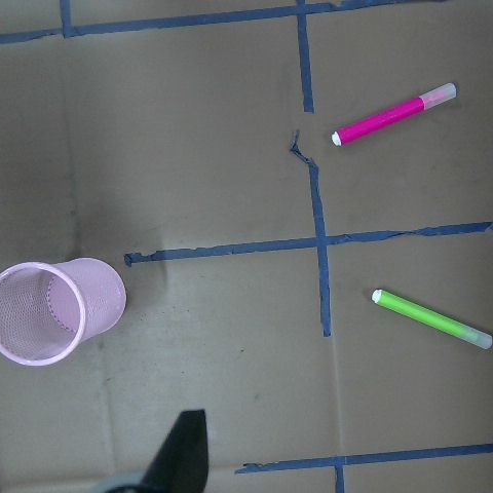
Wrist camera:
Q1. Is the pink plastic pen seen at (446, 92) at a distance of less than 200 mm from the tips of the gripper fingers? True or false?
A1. False.

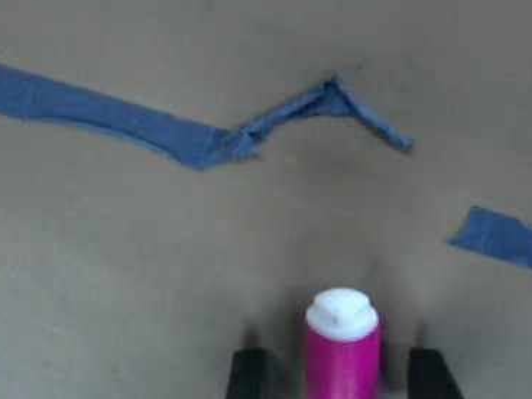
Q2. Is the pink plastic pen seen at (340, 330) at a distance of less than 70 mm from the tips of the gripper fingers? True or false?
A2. True.

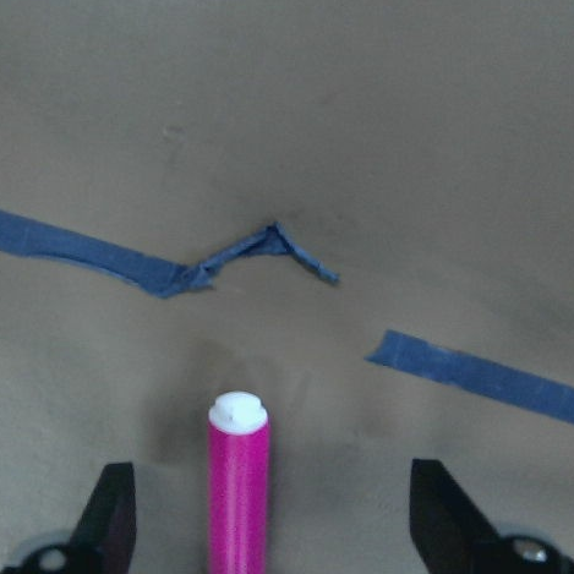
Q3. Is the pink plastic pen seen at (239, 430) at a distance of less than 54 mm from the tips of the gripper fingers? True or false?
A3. True.

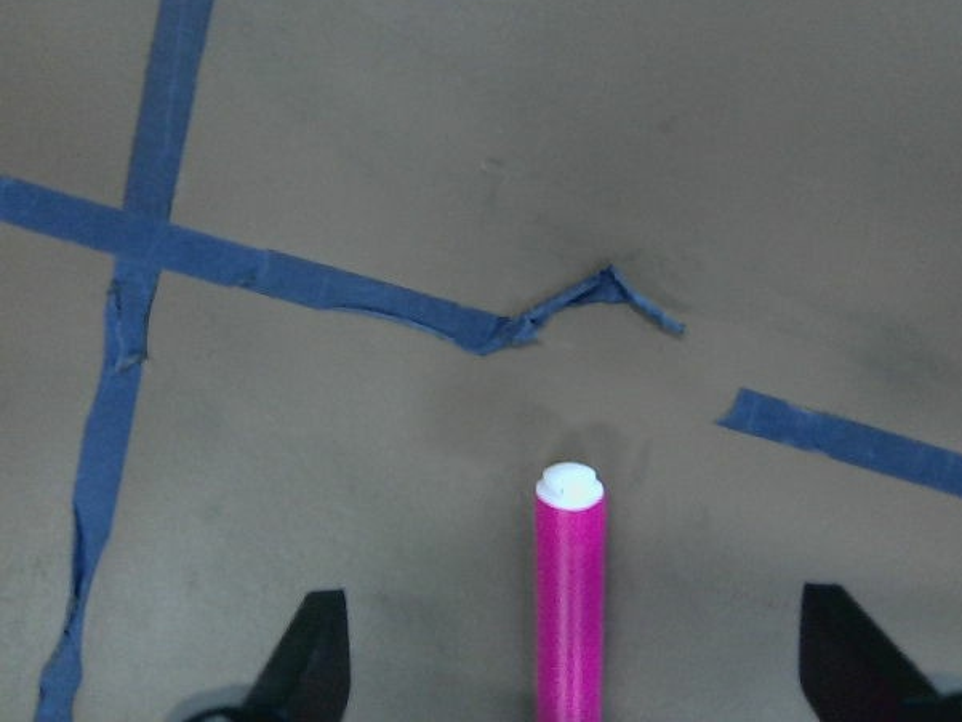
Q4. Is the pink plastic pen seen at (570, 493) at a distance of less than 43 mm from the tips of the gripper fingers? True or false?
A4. True.

